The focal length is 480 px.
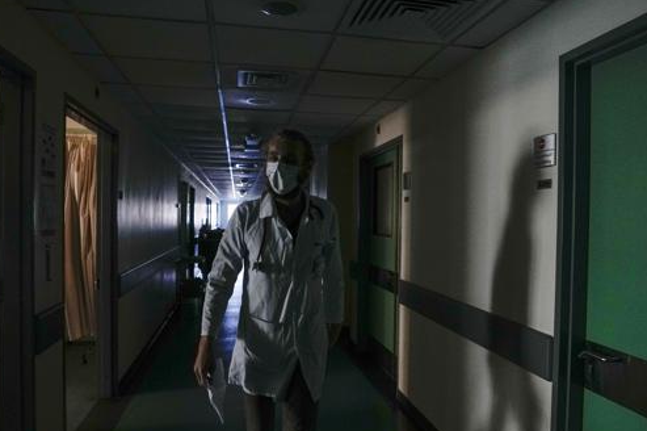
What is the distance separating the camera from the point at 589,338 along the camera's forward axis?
1.93 meters

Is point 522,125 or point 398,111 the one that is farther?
point 398,111

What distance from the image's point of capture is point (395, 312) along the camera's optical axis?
4.14 m

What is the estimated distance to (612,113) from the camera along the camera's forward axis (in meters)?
1.85

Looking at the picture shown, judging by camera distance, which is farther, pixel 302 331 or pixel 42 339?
pixel 42 339

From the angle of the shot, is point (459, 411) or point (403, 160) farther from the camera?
point (403, 160)

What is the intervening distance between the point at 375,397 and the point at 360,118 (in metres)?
2.56

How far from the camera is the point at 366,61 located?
2.93m

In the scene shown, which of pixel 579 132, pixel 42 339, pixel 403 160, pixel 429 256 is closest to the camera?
pixel 579 132

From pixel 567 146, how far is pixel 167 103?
126 inches

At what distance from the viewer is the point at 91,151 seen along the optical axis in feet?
16.8

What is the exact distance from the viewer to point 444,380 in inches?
123

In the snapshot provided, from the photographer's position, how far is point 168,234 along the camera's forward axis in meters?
7.06

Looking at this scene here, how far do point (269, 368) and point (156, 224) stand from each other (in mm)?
4386

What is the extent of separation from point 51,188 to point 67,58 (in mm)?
814

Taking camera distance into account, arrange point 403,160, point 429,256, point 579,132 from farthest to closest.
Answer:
point 403,160 → point 429,256 → point 579,132

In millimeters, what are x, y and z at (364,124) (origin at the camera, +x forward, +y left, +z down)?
(5031, -430, -935)

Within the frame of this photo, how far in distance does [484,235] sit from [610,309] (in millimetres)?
856

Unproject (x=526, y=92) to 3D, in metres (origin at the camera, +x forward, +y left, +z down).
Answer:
(2.28, -0.97, -0.58)

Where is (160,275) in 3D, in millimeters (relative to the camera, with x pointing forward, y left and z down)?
(6205, 2050, 765)

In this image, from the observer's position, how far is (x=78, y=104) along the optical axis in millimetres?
3024

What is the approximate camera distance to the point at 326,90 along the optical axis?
11.9ft

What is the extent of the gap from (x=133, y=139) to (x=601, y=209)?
404cm
